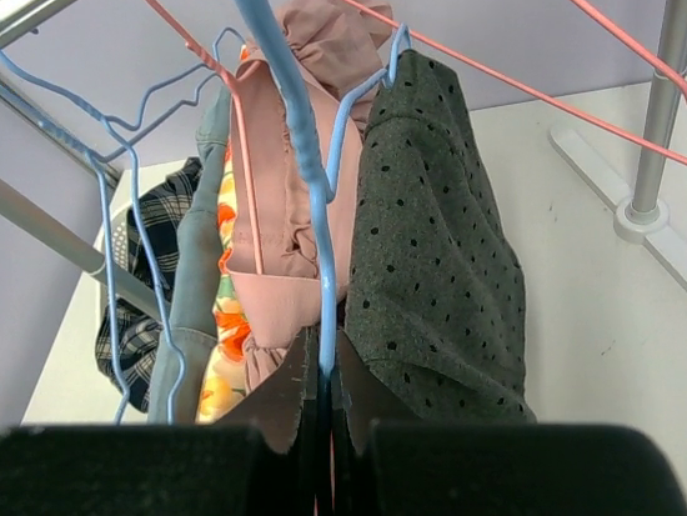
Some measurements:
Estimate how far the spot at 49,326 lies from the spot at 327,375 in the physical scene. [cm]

103.8 cm

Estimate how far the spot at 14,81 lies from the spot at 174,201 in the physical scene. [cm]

47.5 cm

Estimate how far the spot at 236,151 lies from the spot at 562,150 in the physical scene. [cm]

53.4 cm

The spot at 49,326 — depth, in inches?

37.5 in

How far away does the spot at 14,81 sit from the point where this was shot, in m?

0.882 m

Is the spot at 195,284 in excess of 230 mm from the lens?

yes

